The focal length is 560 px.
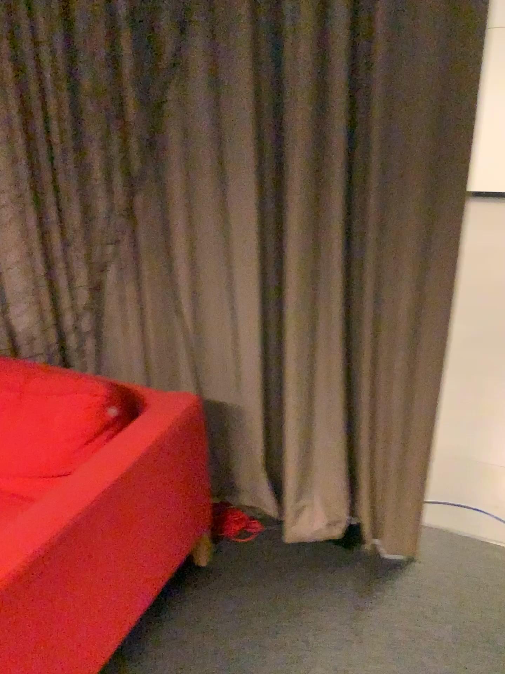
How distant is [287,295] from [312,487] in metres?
0.70

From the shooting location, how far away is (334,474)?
191cm

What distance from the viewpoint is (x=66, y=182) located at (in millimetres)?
1783

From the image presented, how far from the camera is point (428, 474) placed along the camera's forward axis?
7.52 ft

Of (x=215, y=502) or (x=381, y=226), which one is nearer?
(x=381, y=226)

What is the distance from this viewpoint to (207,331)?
1859 millimetres

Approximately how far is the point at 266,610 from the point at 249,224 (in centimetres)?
118

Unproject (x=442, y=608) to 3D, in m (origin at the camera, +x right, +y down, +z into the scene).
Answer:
(0.58, 0.85, 1.71)

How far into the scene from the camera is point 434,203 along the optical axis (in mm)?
1445

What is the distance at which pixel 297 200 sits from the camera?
1538 mm

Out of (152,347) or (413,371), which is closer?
(413,371)

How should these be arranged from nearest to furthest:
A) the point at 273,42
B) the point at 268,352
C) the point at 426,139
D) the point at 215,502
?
1. the point at 426,139
2. the point at 273,42
3. the point at 268,352
4. the point at 215,502

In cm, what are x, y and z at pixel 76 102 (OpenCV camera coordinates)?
(-52, -68, 167)

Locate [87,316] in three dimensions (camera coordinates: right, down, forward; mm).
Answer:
(-567, -47, 1924)

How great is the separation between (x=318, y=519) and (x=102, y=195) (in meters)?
1.29

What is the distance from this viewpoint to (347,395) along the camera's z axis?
1.84 meters

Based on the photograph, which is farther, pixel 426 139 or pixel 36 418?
pixel 36 418

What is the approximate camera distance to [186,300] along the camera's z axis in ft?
6.05

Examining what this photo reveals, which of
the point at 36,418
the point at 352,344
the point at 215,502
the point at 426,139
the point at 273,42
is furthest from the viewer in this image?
the point at 215,502

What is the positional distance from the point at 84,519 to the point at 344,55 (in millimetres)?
1274

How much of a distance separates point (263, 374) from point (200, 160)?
2.35 ft

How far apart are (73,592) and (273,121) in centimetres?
133

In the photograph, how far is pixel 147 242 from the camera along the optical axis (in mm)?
1773
